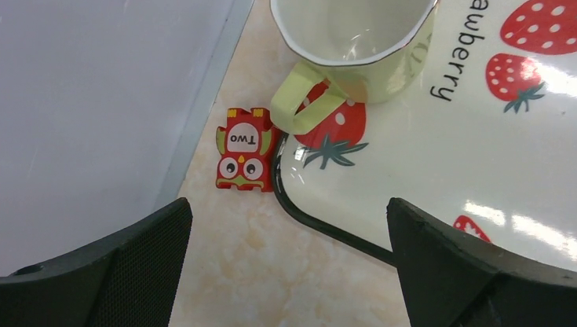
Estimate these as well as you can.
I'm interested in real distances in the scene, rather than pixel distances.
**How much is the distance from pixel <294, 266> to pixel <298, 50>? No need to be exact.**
around 18 cm

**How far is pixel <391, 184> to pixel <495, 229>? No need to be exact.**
around 8 cm

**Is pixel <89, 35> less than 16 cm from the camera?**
nope

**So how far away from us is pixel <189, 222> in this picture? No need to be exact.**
around 15 cm

